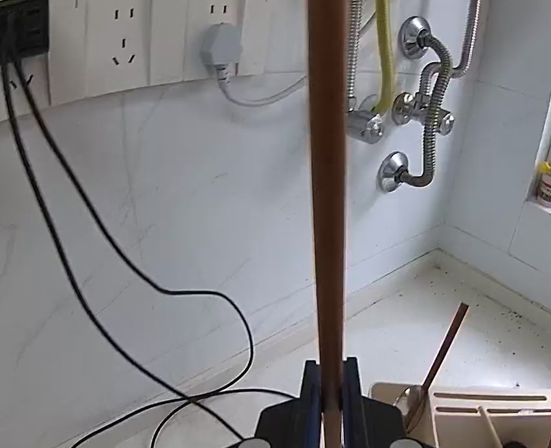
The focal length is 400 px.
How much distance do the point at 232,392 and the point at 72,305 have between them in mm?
266

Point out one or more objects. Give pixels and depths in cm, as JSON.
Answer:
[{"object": "beige utensil holder", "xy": [496, 414], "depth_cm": 28.1}, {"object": "light-brown chopstick", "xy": [327, 206], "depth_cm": 7.0}]

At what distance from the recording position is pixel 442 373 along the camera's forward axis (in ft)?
1.760

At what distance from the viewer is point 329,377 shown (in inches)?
3.95

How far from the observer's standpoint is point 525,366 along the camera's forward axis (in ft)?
1.751

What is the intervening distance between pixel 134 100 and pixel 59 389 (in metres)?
0.310

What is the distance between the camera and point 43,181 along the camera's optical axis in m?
0.296

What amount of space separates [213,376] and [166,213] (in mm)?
249

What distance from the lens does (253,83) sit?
15.09 inches

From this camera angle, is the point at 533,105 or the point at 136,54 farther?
the point at 533,105

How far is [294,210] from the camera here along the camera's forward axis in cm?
49.8

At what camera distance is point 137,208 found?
36.5cm

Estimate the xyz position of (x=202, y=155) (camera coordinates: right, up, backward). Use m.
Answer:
(-0.073, 0.068, -0.386)

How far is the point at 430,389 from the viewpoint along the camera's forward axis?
316mm

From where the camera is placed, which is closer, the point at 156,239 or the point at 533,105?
the point at 156,239

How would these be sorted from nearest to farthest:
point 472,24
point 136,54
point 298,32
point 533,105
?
point 136,54
point 298,32
point 472,24
point 533,105

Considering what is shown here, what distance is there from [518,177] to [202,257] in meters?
0.557

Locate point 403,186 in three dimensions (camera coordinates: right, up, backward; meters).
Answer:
(0.206, 0.065, -0.624)
